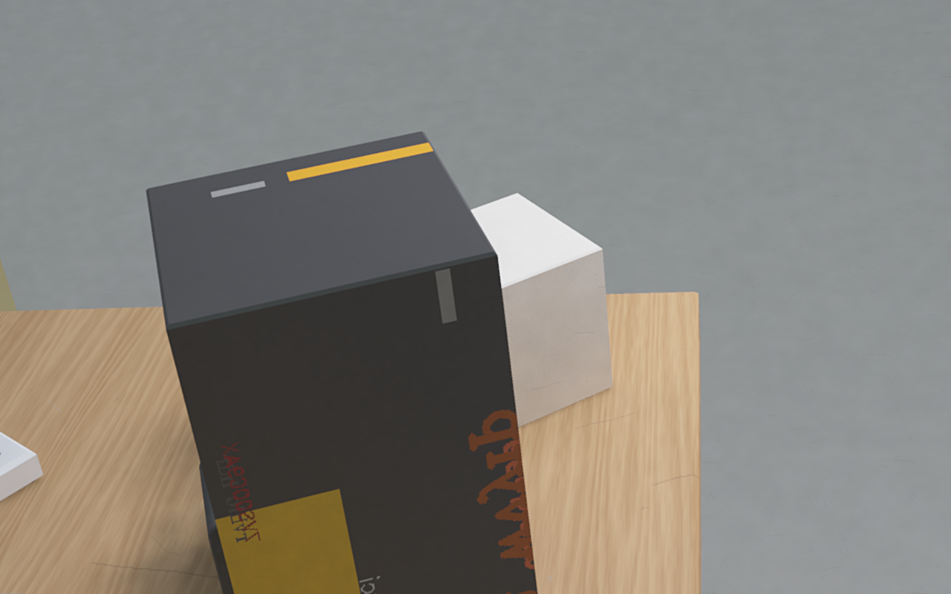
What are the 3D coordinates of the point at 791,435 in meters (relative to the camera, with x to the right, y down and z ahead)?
(0.441, 0.193, 2.009)

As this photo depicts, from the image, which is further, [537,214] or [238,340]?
[537,214]

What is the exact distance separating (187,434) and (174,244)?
0.261 m

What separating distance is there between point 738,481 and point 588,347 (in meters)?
1.426

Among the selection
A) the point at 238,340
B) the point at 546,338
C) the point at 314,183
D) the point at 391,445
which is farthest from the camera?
the point at 546,338

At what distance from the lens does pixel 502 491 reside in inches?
13.61

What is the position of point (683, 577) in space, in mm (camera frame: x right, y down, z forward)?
(69, 93, 478)

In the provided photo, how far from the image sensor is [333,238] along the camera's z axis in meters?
0.328

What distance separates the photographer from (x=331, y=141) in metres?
3.060

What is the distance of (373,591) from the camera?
350mm

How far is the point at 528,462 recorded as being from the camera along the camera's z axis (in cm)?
54.2

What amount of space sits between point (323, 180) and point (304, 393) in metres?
0.062

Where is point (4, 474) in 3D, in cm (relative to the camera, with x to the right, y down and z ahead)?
(-18.1, 6.8, 55.2)

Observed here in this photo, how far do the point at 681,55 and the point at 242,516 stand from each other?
9.954 feet

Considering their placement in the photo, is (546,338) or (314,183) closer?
(314,183)

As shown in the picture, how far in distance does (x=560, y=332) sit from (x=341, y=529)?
8.89 inches

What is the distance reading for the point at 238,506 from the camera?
32.8cm

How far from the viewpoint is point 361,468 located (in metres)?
0.332

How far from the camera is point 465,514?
1.136 ft

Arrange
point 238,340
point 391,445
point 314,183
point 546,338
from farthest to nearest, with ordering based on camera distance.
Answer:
point 546,338, point 314,183, point 391,445, point 238,340

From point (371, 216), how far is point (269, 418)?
0.053 metres

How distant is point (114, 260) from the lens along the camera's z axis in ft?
8.841

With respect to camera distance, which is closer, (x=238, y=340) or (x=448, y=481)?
(x=238, y=340)
